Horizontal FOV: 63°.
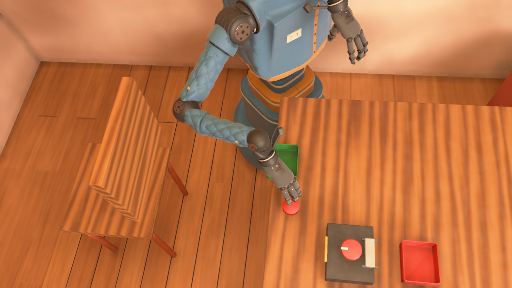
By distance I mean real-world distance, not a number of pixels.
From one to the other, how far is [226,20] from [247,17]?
6.9cm

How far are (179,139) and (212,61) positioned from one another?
3.944 feet

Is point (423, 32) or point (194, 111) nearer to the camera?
point (194, 111)

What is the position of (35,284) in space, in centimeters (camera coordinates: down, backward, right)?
(72.7, -217.7, -114.0)

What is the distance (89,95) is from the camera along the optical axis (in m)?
2.720

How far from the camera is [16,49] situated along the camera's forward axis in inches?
104.18

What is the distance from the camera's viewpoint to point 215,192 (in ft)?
7.670

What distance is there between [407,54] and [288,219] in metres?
1.460

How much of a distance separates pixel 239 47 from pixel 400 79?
1353mm

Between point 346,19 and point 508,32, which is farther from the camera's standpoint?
point 508,32

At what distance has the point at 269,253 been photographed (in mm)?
1422

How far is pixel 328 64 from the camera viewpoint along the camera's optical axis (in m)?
2.594

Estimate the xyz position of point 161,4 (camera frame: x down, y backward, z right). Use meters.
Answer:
(-0.760, -2.295, -0.515)

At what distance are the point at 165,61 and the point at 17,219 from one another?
127.5 cm

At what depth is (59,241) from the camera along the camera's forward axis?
227.6 centimetres

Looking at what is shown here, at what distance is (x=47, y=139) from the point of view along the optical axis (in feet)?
8.489

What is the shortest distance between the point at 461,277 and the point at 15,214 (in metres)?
2.257

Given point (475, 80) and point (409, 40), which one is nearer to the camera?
point (409, 40)

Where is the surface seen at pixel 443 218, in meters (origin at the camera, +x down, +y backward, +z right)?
(0.253, -1.431, 0.637)

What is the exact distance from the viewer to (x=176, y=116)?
55.65 inches

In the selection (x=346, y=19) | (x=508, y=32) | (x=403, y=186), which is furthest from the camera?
(x=508, y=32)

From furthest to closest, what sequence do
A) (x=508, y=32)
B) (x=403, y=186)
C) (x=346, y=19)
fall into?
(x=508, y=32), (x=403, y=186), (x=346, y=19)

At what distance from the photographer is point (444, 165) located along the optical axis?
4.987ft
